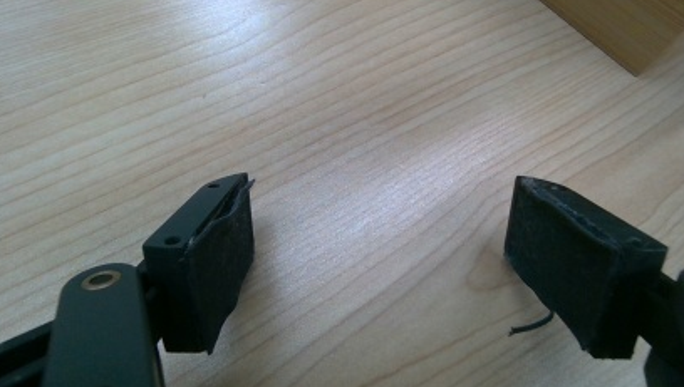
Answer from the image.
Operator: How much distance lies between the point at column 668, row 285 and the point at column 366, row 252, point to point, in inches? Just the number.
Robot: 2.6
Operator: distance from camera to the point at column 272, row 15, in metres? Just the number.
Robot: 0.151
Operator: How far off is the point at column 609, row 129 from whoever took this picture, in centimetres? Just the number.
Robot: 12.9
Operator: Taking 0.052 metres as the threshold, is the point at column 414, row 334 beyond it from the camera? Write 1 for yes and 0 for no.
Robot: 1
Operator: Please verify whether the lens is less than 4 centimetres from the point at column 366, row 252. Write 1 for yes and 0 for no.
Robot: 0
